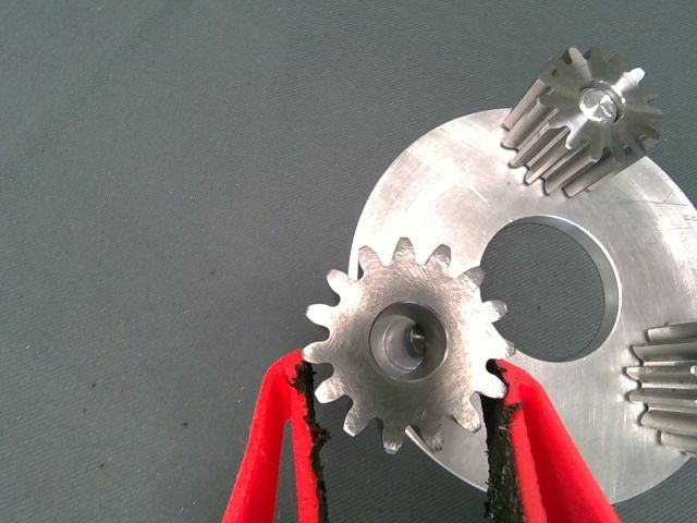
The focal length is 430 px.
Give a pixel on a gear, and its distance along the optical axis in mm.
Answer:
[408,341], 94 mm

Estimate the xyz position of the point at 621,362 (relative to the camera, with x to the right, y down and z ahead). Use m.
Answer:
(0.086, 0.031, 0.136)

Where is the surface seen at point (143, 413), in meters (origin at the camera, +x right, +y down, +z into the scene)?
(-0.062, 0.043, 0.122)

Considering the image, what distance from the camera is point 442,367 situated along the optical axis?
0.271 feet

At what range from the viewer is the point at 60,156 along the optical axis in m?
0.14

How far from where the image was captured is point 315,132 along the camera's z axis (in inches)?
5.95

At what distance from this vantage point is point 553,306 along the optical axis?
0.477 ft

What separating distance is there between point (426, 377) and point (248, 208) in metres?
0.09

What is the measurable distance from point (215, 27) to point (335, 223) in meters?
0.09

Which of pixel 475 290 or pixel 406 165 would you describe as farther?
pixel 406 165

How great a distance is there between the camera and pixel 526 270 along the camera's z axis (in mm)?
148

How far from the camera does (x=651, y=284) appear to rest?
14.4 cm

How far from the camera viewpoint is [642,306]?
0.14 m

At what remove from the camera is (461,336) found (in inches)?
3.31

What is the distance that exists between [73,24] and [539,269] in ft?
0.62

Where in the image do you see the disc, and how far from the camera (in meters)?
(457,208), 0.142 meters

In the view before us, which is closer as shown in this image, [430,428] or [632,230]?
[430,428]

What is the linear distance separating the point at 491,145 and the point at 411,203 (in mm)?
38

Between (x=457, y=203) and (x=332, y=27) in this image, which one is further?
(x=332, y=27)
